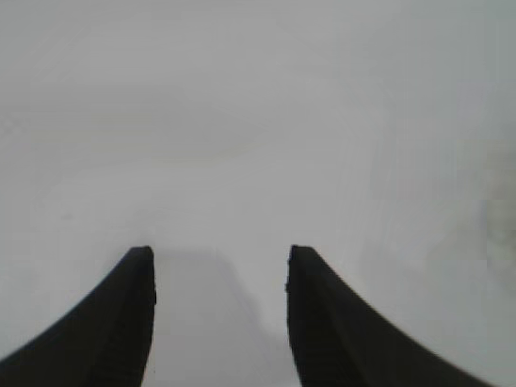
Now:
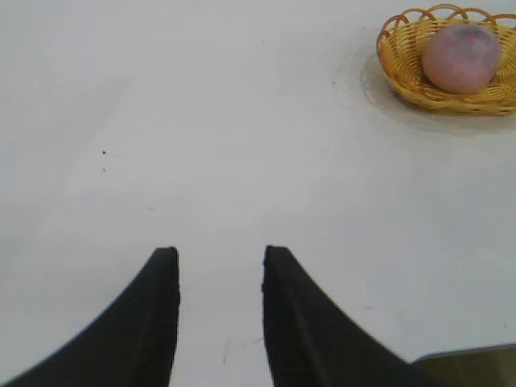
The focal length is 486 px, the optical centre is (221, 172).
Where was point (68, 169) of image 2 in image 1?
hidden
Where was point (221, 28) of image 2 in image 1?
[324, 95]
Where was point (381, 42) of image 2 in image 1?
out of view
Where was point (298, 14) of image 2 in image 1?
[444, 70]
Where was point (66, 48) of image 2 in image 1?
[104, 123]
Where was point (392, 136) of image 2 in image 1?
out of view
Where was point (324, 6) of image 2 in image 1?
[487, 53]
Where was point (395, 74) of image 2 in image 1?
out of view
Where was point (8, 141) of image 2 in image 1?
[37, 294]
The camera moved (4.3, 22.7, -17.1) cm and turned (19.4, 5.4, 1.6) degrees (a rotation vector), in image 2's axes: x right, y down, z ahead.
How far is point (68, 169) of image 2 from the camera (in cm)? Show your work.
Match in image 1: hidden, so can't triangulate
Estimated depth ≈ 43.4 cm
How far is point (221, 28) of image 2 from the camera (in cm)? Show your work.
Match in image 1: (324, 95)
Lens distortion: small
Without the rotation = (324, 95) rotated by (-19.4, -5.4, -1.6) degrees = (277, 259)
Disparity in y = 259 - 28 = 231 px
Pixels from centre = 259 - 172 = 87 px
Depth = (focal length · move down - pixels from centre · move ahead) / disparity = (486 · 22.7 - 87 · (-17.1)) / 231 = (11032.2 - (-1487.7)) / 231 = 12519.9 / 231 = 54.2 cm
